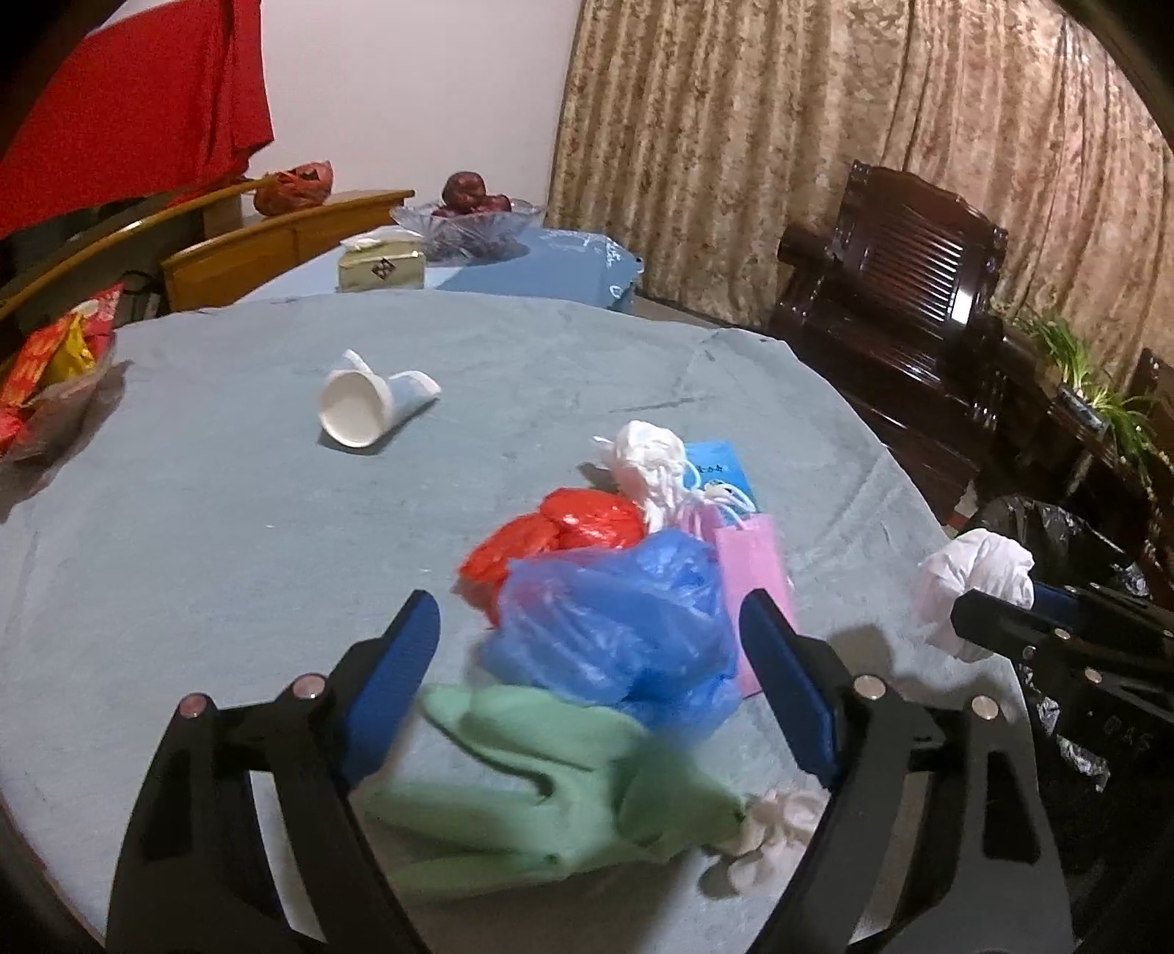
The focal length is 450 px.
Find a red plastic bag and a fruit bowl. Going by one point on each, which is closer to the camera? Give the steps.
Red plastic bag: pixel (593, 518), depth ≈ 19.7 cm
Fruit bowl: pixel (478, 233), depth ≈ 61.5 cm
Comparison: 19.7 < 61.5
Closer to the camera: red plastic bag
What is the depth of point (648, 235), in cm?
205.5
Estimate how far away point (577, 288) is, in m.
0.59
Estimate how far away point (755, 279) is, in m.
1.90
